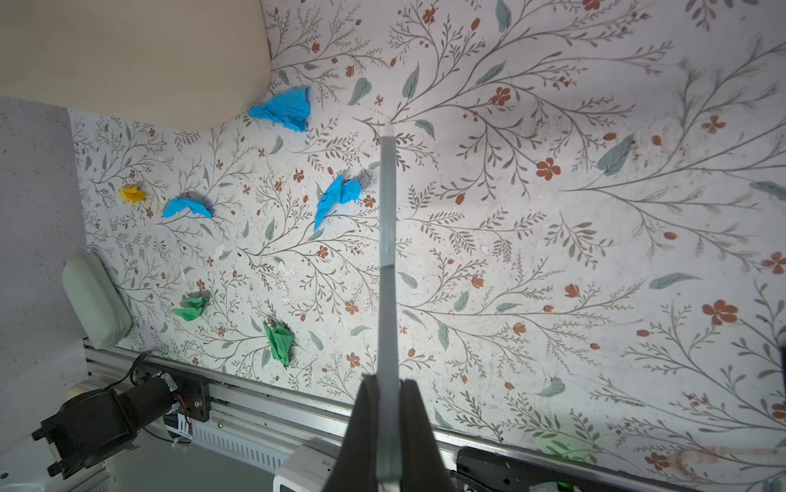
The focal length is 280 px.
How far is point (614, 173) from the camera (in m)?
0.228
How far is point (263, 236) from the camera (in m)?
0.383
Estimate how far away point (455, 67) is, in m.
0.268
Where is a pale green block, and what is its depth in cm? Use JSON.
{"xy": [95, 298], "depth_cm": 51.0}
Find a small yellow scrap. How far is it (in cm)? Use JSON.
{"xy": [132, 194], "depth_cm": 47.3}
